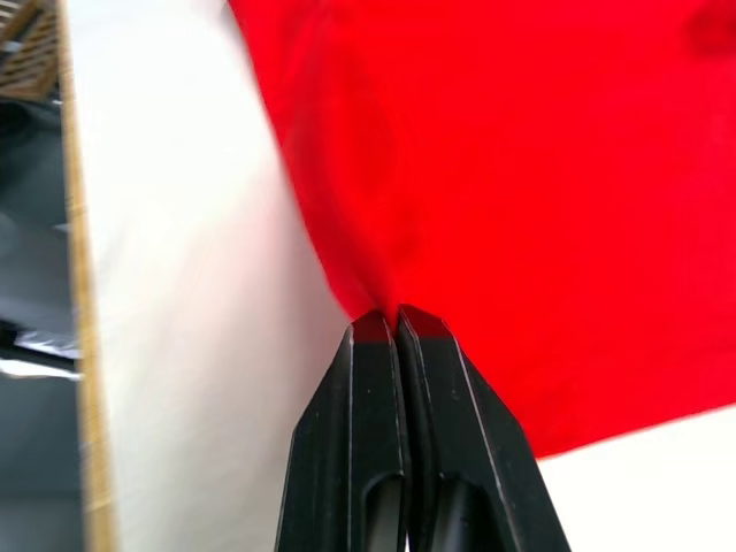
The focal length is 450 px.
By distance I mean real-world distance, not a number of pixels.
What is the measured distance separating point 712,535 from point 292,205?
17.6 centimetres

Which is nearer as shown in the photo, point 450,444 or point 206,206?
point 450,444

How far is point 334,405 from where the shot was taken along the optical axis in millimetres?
63

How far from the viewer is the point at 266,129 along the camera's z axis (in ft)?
0.700

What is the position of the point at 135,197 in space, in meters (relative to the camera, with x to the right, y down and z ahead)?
(-0.102, -0.033, 0.197)

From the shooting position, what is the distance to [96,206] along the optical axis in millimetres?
194

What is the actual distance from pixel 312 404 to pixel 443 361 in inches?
0.82

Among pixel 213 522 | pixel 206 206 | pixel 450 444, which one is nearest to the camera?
pixel 450 444

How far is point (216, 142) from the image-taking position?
0.211m

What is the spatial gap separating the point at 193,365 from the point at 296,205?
76mm

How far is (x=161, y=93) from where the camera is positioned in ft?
0.750

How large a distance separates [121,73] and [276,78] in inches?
3.66

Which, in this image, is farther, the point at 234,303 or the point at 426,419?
the point at 234,303

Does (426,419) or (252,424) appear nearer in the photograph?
(426,419)

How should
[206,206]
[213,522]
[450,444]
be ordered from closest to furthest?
[450,444] < [213,522] < [206,206]

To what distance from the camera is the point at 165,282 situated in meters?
0.176

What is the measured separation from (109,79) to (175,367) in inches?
6.63

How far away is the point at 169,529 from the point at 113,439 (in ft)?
0.116

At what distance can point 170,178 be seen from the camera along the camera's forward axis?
20.1cm

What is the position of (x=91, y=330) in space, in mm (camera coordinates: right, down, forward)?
(-103, 22, 166)

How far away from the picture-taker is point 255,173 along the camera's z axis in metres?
0.201

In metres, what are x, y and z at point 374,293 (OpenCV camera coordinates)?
(0.002, 0.006, 0.125)

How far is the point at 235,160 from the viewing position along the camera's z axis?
0.673 ft
